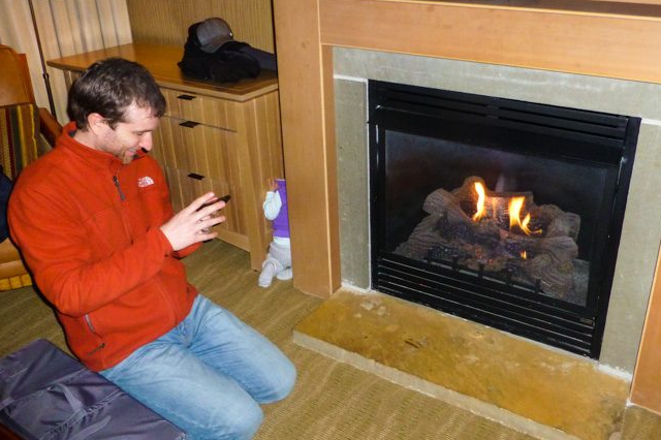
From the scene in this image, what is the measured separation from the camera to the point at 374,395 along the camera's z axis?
79.2 inches

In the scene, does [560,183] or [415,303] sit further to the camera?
[415,303]

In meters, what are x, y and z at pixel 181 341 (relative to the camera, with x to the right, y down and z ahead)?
(-0.44, 0.35, 1.86)

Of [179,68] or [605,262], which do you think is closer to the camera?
[605,262]

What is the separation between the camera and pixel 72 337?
172 cm

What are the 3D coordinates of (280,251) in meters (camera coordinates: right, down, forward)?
(-0.21, 0.13, 2.61)

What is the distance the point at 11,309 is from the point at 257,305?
0.98 m

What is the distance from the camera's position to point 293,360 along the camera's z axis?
217 cm

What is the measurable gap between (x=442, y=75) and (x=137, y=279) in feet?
3.44

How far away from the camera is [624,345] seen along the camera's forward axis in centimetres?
192

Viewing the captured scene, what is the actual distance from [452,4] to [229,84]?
3.47 feet

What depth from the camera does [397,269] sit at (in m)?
2.33

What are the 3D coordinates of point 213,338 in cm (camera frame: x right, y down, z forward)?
(-35, 36, 191)

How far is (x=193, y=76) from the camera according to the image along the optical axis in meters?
2.59

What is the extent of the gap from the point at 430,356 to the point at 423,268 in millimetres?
340

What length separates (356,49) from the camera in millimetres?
2007

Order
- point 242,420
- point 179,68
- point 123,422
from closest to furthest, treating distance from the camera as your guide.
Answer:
point 123,422, point 242,420, point 179,68

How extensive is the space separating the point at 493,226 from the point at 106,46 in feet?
7.58

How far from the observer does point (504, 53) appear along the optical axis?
1694 millimetres

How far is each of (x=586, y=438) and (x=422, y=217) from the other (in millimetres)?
917

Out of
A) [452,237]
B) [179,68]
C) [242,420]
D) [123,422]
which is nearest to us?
[123,422]

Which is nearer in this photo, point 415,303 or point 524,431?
point 524,431

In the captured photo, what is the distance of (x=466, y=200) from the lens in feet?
7.09
